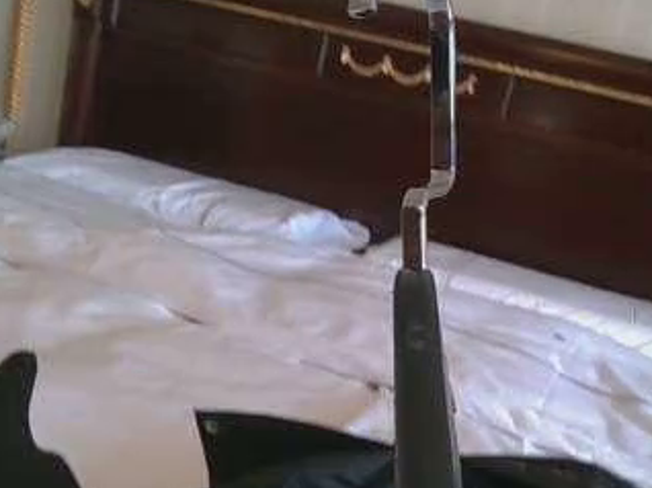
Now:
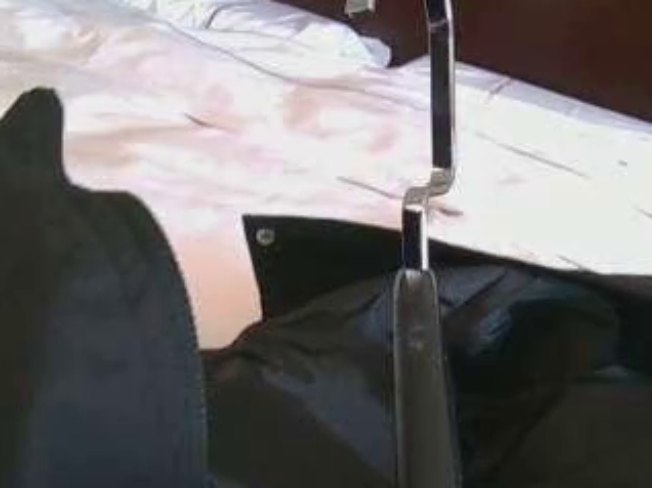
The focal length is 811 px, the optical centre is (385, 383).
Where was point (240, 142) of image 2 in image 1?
[216, 336]
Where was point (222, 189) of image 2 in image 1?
[194, 380]
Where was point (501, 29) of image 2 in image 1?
[467, 211]
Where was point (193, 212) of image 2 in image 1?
[165, 404]
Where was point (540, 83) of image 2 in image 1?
[504, 256]
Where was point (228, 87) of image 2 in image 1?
[209, 285]
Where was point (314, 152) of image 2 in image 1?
[280, 341]
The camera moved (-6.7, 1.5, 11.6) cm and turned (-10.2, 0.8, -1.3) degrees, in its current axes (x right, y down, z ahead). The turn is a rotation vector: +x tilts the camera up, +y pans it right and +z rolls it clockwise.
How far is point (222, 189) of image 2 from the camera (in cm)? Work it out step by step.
In image 1: (194, 380)
Lens distortion: small
Without the rotation = (194, 380) rotated by (10.2, -0.8, 1.3) degrees = (180, 229)
Disparity in x = 180 - 222 = -42 px
Pixels from centre = 180 - 385 = -205 px
Depth = (focal length × move right - pixels from centre × move ahead) / disparity = (811 × (-6.7) - (-205) × 11.6) / (-42) = (-5433.7 - (-2378)) / (-42) = -3055.7 / (-42) = 72.8 cm
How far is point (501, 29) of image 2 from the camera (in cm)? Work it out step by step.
In image 1: (467, 211)
Lens distortion: small
Without the rotation = (467, 211) rotated by (10.2, -0.8, 1.3) degrees = (466, 55)
Disparity in x = 466 - 501 = -35 px
Pixels from centre = 466 - 385 = 81 px
Depth = (focal length × move right - pixels from centre × move ahead) / disparity = (811 × (-6.7) - 81 × 11.6) / (-35) = (-5433.7 - 939.6) / (-35) = -6373.3 / (-35) = 182.1 cm
